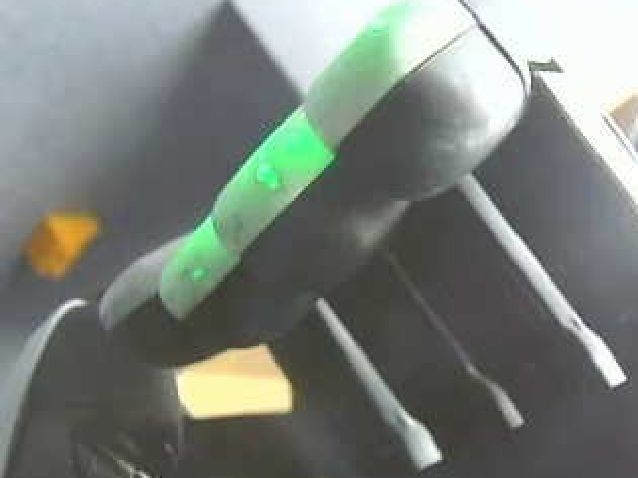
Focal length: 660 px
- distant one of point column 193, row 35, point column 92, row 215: Point column 92, row 215
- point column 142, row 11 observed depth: 0.349m
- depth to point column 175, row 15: 0.362m
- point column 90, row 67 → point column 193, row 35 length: 0.054m
